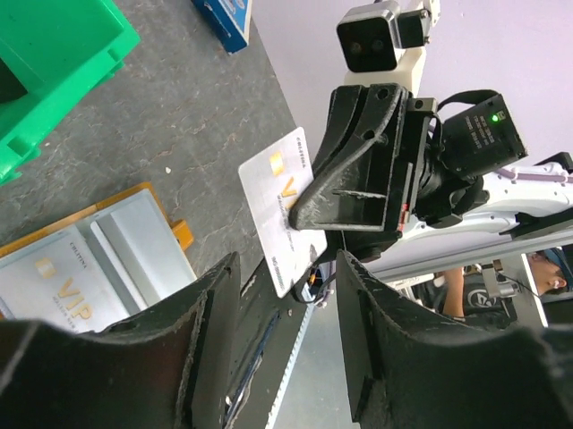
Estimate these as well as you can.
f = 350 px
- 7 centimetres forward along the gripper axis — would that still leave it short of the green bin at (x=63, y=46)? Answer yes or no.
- yes
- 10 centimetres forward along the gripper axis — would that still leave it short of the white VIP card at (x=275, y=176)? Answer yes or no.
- no
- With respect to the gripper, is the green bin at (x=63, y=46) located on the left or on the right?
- left
